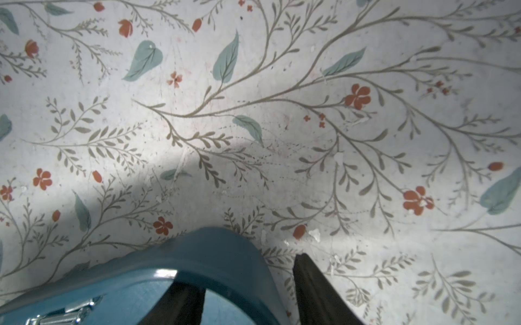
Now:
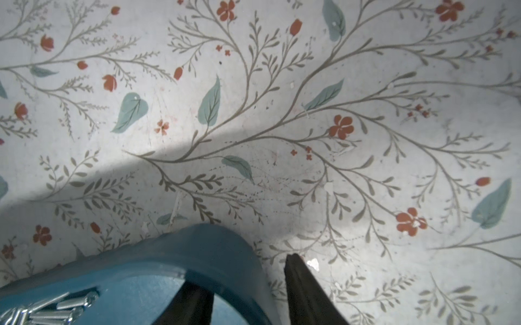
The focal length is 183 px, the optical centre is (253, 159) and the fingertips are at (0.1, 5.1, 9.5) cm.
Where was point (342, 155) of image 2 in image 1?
[355, 125]
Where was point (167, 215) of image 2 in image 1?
[171, 170]
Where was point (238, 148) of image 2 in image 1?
[250, 108]
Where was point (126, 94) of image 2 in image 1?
[141, 41]
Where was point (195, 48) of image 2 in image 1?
[217, 0]
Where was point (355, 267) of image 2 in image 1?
[356, 241]
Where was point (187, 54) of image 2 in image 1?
[208, 5]
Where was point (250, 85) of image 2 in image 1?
[269, 45]
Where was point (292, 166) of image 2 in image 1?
[304, 132]
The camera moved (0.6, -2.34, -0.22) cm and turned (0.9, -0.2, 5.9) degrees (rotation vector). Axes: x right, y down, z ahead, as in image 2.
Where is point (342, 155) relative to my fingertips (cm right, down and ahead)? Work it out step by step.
Same point in image 1: (355, 125)
Lens distortion: small
Without the rotation = (355, 125) rotated by (-0.9, 0.2, -5.9) degrees = (352, 118)
Parallax in y = 118 - 155 = -37 px
Pixels from centre = 118 - 159 = -41 px
Depth = (focal length · move down - pixels from centre · move ahead) / parallax = (183 · (-2.34) - (-41) · (-0.22)) / (-37) = (-428.22 - 9.02) / (-37) = -437.24 / (-37) = 11.8 cm
Right of the camera = (x - centre x) · depth / focal length = (342 - 253) · 11.8 / 183 = 5.7 cm
Down from the camera = (y - centre y) · depth / focal length = (155 - 159) · 11.8 / 183 = -0.3 cm
From the fingertips = (right, down, depth) - fingertips = (5.7, -0.3, 11.8) - (0.1, 5.1, 9.5) = (5.6, -5.4, 2.3) cm
Would closing now pinch that exact spot? no
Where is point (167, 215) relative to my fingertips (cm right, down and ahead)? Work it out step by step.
Same point in image 1: (171, 170)
Lens distortion: small, but non-square pixels can throw off triangulation
Depth by eye ≈ 13.8 cm
Right of the camera ≈ -6.5 cm
Down from the camera ≈ 3.9 cm
From the fingertips = (right, down, depth) - fingertips = (-6.5, 3.9, 13.8) - (0.1, 5.1, 9.5) = (-6.6, -1.2, 4.3) cm
Would closing now pinch that exact spot? no
